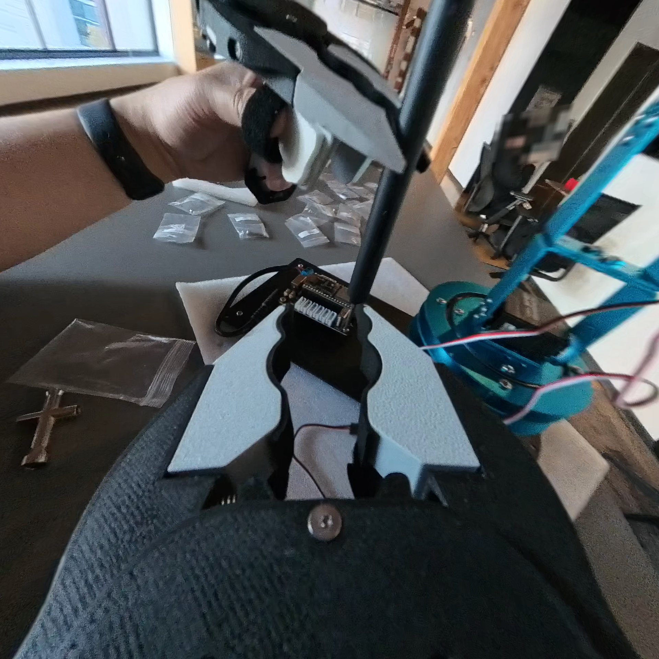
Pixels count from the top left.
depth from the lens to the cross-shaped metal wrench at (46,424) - 15.8 cm
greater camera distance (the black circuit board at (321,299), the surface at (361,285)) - The black circuit board at (321,299)
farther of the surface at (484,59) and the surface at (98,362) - The surface at (484,59)
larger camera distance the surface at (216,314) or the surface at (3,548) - The surface at (216,314)
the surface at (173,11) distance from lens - 416.7 cm
